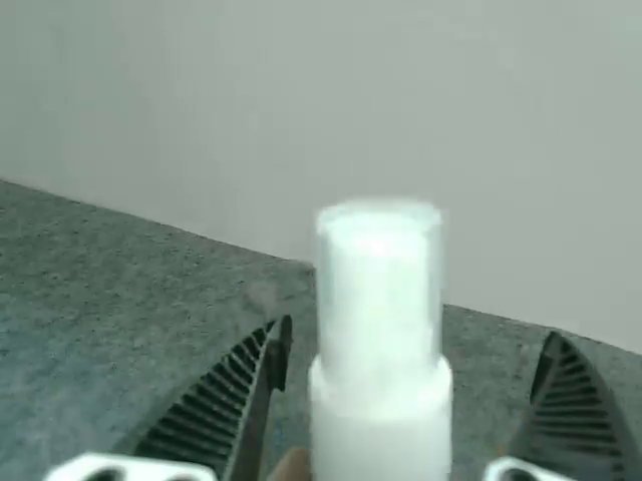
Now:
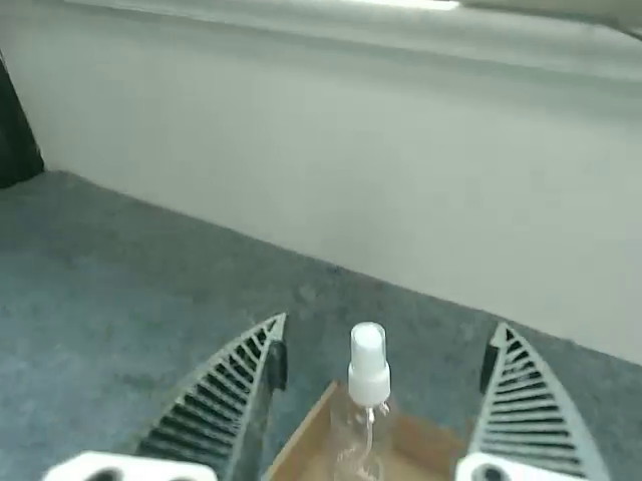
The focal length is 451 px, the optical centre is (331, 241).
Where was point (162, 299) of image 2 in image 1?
[23, 311]
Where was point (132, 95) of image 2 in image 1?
[31, 35]
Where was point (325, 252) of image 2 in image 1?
[296, 246]
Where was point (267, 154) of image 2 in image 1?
[207, 95]
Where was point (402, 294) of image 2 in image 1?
hidden
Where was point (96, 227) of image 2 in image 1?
out of view
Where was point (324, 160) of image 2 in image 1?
[291, 91]
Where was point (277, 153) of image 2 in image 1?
[222, 91]
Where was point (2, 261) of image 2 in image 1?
out of view
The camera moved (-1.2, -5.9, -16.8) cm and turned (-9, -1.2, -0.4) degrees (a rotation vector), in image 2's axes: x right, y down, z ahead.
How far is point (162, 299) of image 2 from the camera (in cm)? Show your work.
In image 1: (23, 311)
Lens distortion: small
Without the rotation = (23, 311) rotated by (9, 1.2, 0.4) degrees = (40, 237)
Disparity in x = 40 − 162 = -122 px
Pixels from centre = 40 − 331 = -291 px
Depth = (focal length × move right − pixels from centre × move ahead) / disparity = (451 × (-1.2) − (-291) × (-16.8)) / (-122) = (-541.2 − 4888.8) / (-122) = -5430 / (-122) = 44.5 cm
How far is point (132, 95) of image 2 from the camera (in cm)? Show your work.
In image 1: (31, 35)
Lens distortion: small
Without the rotation = (31, 35) rotated by (9, 1.2, 0.4) degrees = (20, -57)
Disparity in y = -57 − 95 = -152 px
Pixels from centre = -57 − 241 = -298 px
Depth = (focal length × move down − pixels from centre × move ahead) / disparity = (451 × (-5.9) − (-298) × (-16.8)) / (-152) = (-2660.9 − 5006.4) / (-152) = -7667.3 / (-152) = 50.4 cm
